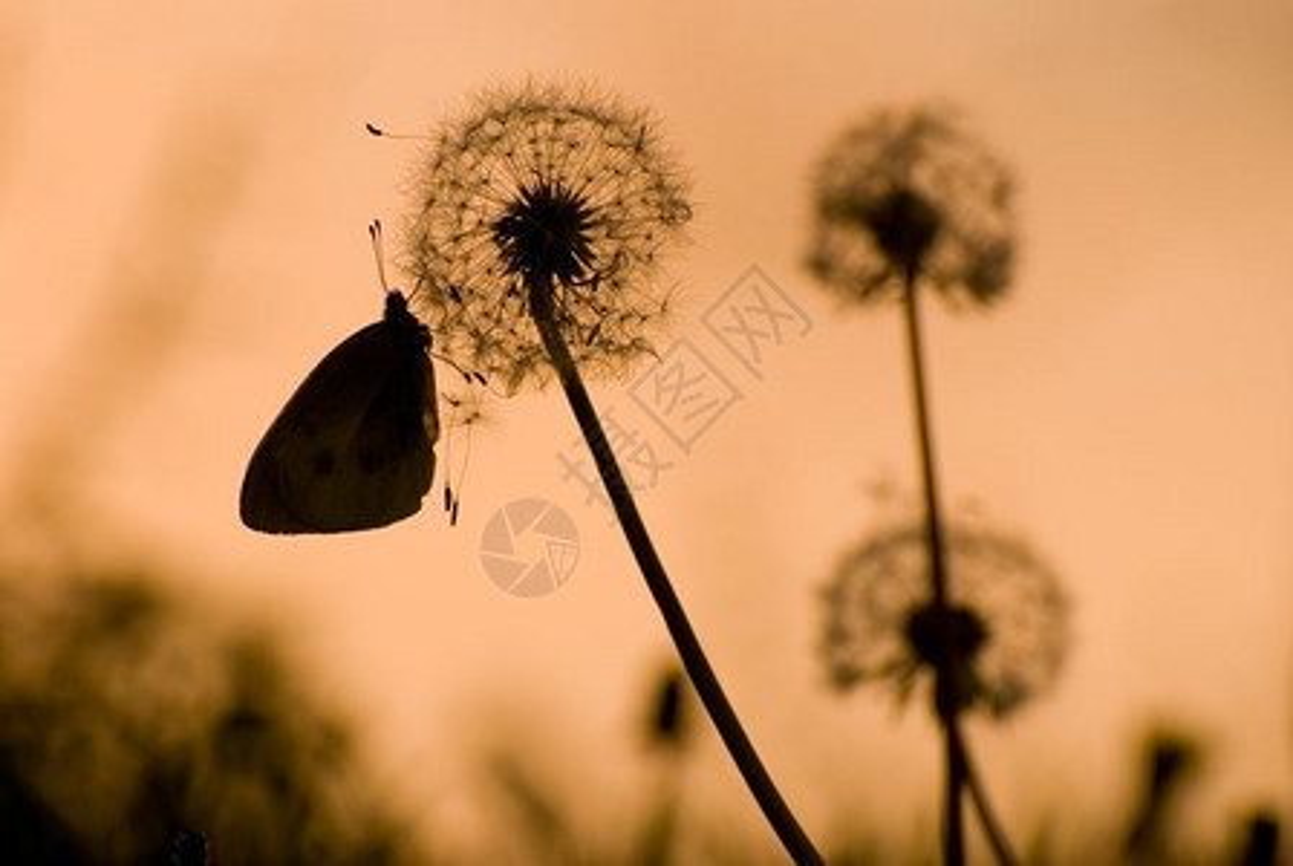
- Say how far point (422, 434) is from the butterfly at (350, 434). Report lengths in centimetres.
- It's about 2.0 cm.
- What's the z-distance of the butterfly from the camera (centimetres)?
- It's 34.7 cm away.
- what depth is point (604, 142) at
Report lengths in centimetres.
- Estimated at 32.0 cm.
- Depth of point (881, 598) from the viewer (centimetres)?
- 41.2 cm, roughly.
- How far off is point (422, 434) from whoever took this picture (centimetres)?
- I'd say 33.0 cm.
